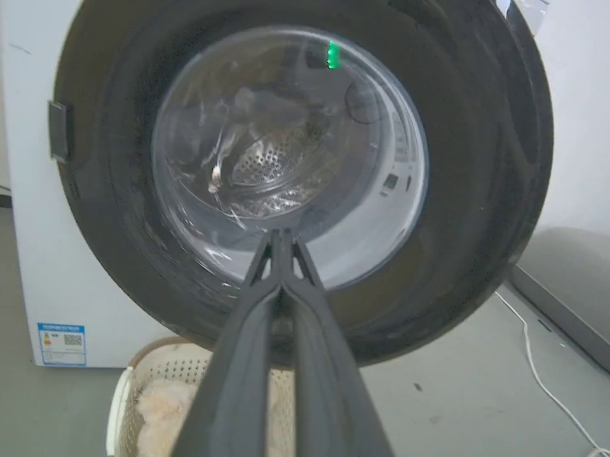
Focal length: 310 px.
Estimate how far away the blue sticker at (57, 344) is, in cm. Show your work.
Physical size: about 7.0 cm
Endpoints: (40, 344), (85, 344)
Apparent size = 85 - 40 = 45 px
Distance = focal length * physical size / apparent size = 310 * 7.0 / 45 = 48.2 cm
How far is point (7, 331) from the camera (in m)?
0.58
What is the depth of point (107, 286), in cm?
46.1
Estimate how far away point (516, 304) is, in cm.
124.6
